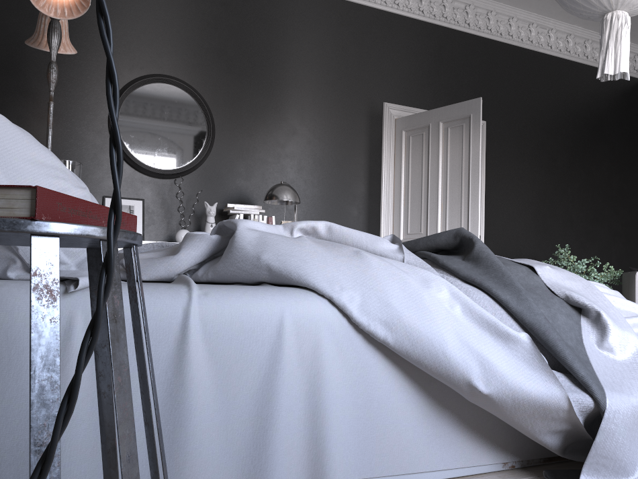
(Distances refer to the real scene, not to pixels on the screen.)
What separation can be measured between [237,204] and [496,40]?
394cm

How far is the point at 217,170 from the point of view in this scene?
218 inches

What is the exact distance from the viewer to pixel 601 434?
5.35 ft

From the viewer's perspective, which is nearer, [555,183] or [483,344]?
[483,344]

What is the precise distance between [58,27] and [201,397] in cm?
299

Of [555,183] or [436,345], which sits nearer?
[436,345]

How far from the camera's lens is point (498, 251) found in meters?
6.96

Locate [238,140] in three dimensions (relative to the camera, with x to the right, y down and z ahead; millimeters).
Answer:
(-761, -924, 5640)

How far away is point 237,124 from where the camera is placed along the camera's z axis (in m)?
5.64

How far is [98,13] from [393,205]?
611cm

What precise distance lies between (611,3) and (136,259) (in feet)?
11.4

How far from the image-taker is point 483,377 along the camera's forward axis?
1659 millimetres

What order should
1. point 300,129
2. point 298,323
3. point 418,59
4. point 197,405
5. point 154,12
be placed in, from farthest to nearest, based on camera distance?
point 418,59 → point 300,129 → point 154,12 → point 298,323 → point 197,405

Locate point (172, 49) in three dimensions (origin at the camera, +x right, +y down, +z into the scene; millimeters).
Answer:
(-1312, -1703, 5421)

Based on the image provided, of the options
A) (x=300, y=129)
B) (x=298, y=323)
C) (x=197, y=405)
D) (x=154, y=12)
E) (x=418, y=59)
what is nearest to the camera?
(x=197, y=405)

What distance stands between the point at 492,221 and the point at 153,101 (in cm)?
398

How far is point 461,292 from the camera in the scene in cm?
181

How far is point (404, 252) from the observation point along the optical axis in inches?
78.4

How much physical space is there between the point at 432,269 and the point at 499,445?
0.61m

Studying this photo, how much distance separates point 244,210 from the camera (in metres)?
5.25

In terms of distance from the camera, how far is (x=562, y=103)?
24.7ft

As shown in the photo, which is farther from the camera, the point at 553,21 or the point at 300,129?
the point at 553,21

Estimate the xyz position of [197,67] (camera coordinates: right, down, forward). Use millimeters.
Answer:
(-1113, -1566, 5506)
